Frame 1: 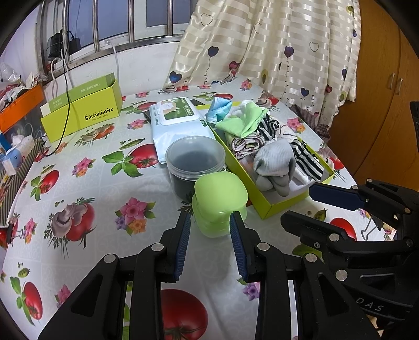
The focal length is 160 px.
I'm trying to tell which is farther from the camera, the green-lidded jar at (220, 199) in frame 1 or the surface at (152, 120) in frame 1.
surface at (152, 120) in frame 1
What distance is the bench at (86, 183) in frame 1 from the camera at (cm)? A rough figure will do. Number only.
22
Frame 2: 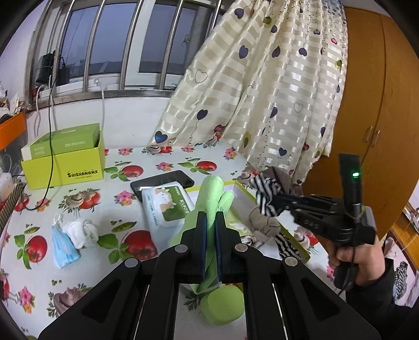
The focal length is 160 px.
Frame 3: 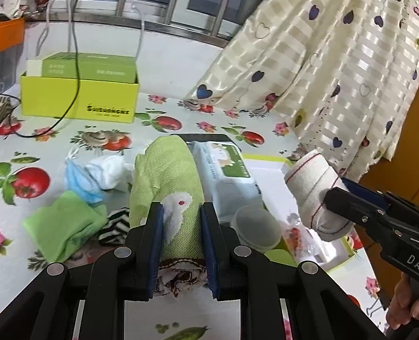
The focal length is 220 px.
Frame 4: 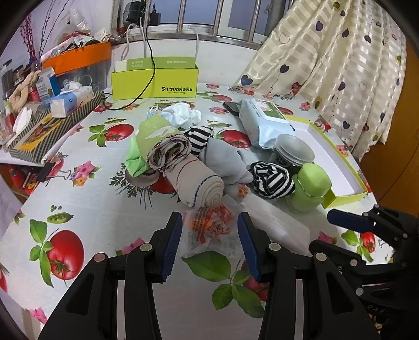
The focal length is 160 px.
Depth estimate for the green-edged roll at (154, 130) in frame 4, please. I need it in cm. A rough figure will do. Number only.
20
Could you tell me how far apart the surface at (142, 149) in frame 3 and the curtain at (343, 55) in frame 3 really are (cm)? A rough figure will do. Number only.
69
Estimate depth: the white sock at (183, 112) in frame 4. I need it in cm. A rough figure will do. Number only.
28
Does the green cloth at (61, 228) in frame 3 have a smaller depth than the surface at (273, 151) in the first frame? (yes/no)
No
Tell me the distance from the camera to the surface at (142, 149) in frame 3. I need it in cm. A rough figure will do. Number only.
41
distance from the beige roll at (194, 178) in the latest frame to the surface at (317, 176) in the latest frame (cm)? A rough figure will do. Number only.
16
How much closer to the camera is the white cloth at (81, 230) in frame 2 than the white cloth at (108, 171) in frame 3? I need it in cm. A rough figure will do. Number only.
9
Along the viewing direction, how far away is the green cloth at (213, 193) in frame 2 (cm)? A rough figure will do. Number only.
13
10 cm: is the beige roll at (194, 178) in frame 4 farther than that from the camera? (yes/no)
Yes
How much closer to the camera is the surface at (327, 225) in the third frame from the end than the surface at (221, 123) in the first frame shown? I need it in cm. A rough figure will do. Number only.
13
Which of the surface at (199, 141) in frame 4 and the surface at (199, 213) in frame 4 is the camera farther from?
surface at (199, 141) in frame 4
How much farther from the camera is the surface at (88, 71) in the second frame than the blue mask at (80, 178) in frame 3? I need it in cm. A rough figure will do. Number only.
7
